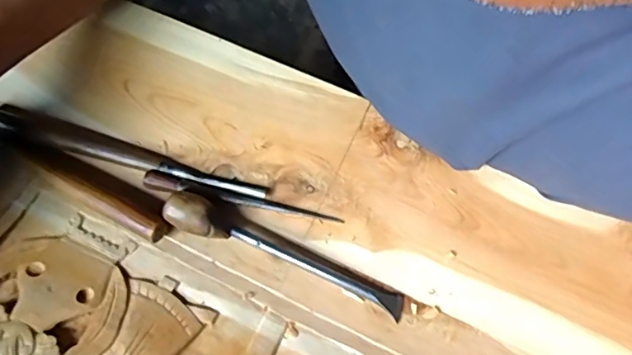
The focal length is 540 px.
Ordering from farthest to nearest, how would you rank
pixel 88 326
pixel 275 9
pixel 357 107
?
1. pixel 275 9
2. pixel 357 107
3. pixel 88 326

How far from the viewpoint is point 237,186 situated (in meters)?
0.42

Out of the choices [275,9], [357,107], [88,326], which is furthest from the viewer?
[275,9]

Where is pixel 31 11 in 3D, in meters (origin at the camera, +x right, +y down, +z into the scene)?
(-0.206, -0.121, 0.394)

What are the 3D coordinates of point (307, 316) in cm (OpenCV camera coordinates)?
(-0.6, 10.1, 39.4)

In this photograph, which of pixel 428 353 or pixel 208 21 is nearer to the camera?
pixel 428 353

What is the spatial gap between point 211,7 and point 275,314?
89.3cm

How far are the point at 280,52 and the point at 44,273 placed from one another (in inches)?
31.95

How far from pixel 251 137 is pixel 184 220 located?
0.288 ft

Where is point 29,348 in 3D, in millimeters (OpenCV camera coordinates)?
(-191, 114, 361)

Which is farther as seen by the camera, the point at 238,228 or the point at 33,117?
the point at 33,117

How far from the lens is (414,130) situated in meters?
0.41

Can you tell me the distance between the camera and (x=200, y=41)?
18.09 inches

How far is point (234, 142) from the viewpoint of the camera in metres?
0.44

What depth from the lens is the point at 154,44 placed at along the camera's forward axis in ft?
1.52

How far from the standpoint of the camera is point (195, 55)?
0.46 metres

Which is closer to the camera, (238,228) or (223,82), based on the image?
(238,228)

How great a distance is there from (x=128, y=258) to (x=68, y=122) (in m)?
0.14

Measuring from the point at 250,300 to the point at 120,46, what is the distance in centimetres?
24.5

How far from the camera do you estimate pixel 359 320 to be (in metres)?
0.39

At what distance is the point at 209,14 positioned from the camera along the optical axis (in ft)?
3.73

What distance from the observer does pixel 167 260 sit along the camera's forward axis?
1.342 ft

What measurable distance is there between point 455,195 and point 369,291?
9.7cm
